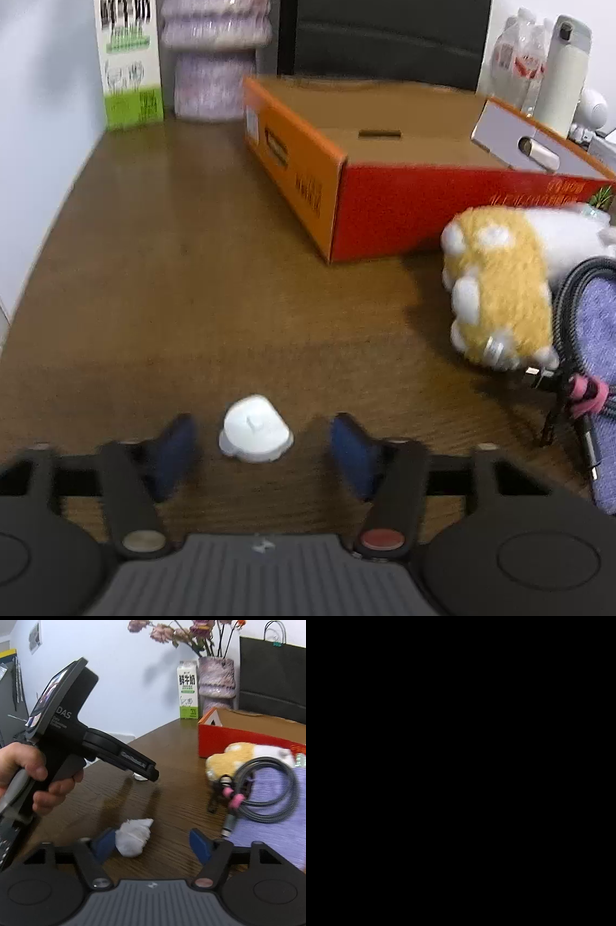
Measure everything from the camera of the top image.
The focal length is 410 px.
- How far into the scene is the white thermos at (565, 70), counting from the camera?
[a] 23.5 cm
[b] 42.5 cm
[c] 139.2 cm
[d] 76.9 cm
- b
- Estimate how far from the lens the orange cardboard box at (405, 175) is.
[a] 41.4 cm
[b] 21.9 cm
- b
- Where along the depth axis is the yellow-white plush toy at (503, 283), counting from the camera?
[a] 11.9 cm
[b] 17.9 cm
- b
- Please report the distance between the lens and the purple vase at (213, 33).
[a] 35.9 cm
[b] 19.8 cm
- a
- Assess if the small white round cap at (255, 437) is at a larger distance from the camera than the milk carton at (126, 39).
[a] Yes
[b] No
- b
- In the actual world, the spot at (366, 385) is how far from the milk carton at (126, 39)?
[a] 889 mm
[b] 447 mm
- b
